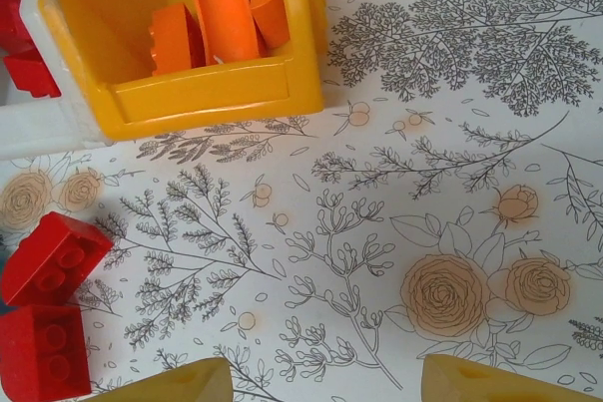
Input: If this photo were flipped top-to-bottom, would the small red lego at 43,366 be to the left or right of the orange lego at 178,47?
Output: left
Input: Suppose a haze effect is added that grows stronger toward the bottom of the picture; which of the small red lego at 43,366 or the orange lego at 178,47 looks hazier?
Output: the small red lego
Input: If a detector's box slid from the small red lego at 43,366 onto the orange lego at 178,47 by mistake, did it slide left or right?
Output: right
Input: If you slide a sheet of paper up over the printed photo from its bottom edge, which of the small red lego at 43,366 or the orange lego at 178,47 gets hidden first?
Output: the small red lego
Input: Would the orange-yellow bin at 98,24 get closer to the centre if the camera's view shifted left?
Output: yes
